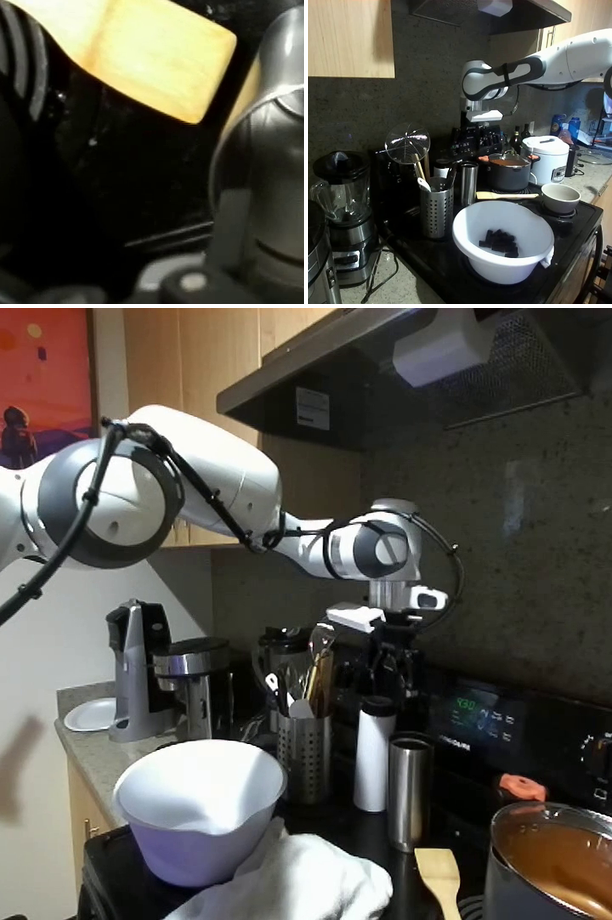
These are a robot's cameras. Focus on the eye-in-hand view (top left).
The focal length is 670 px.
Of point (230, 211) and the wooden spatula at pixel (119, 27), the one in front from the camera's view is point (230, 211).
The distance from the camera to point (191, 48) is 375 mm.
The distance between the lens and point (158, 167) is 432 mm.
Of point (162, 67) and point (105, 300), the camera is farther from point (162, 67).
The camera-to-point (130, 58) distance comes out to 383 mm.
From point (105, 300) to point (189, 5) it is 297 mm.
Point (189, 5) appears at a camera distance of 391 mm.
